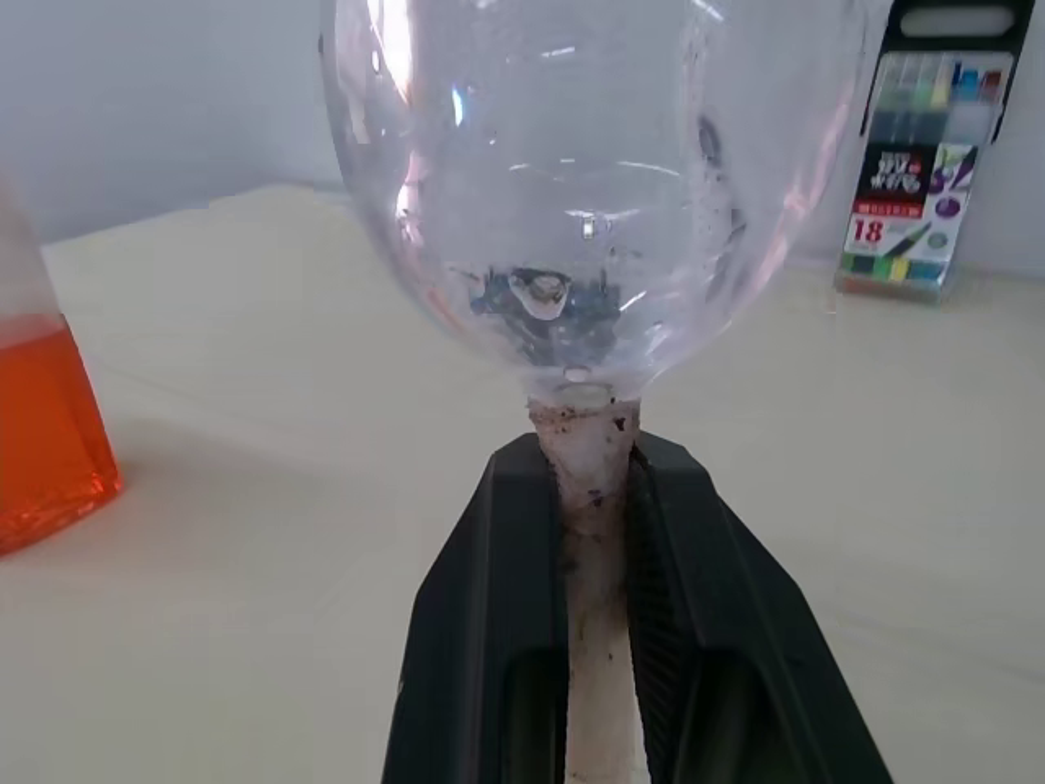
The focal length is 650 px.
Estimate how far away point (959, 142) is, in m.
0.415
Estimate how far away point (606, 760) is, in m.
0.086
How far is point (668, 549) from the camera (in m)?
0.066
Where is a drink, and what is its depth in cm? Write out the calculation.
Location: (59, 472)
Edges: (60, 325), (60, 530)
Size in the image = 530 - 325 = 205 px
Actual size ≈ 7.9 cm
Depth = focal length · actual size / size in the image = 650 · 7.9 / 205 = 25.0 cm
